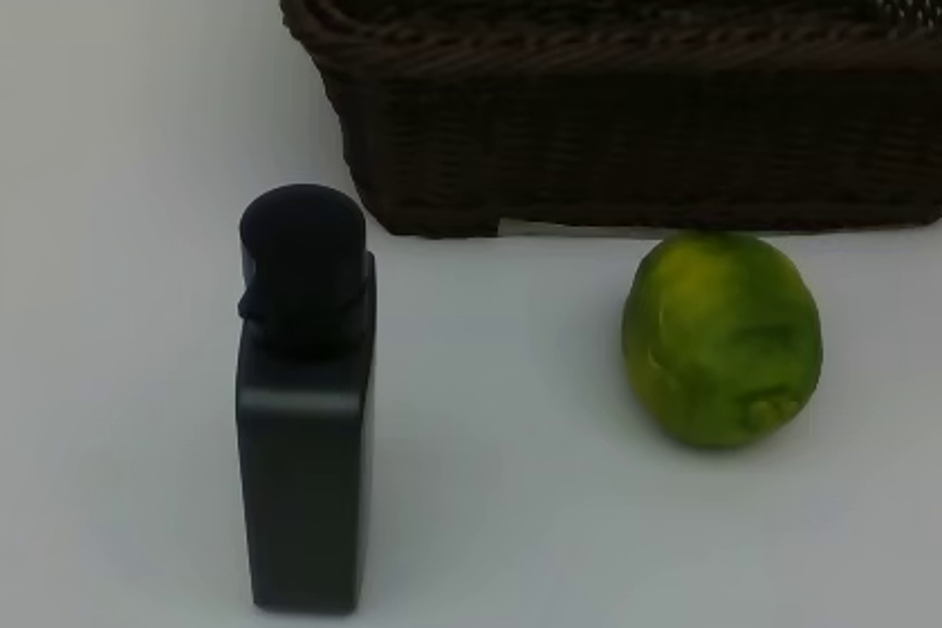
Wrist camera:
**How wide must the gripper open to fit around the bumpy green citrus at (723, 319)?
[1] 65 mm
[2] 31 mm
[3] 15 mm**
[1]

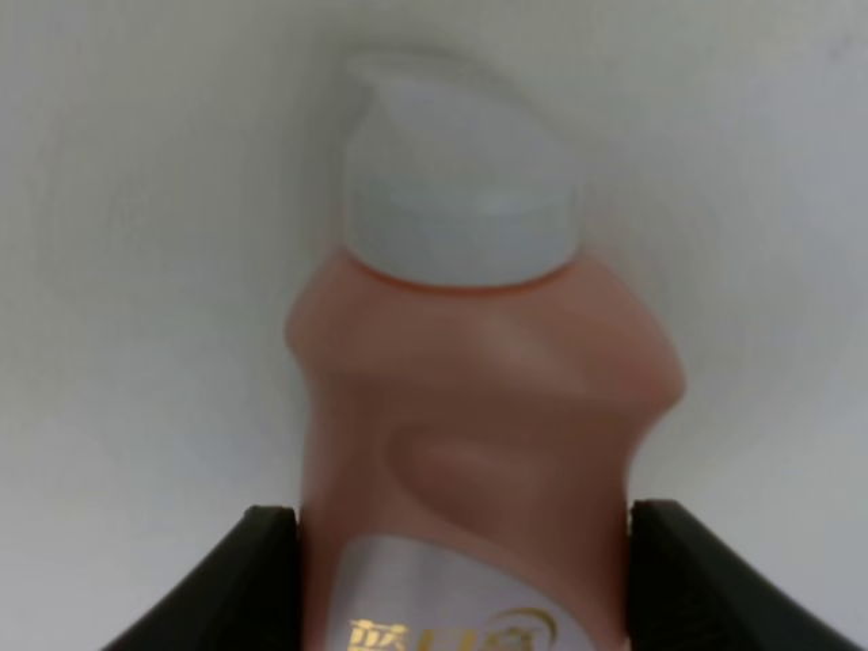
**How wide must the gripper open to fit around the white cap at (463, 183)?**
30 mm

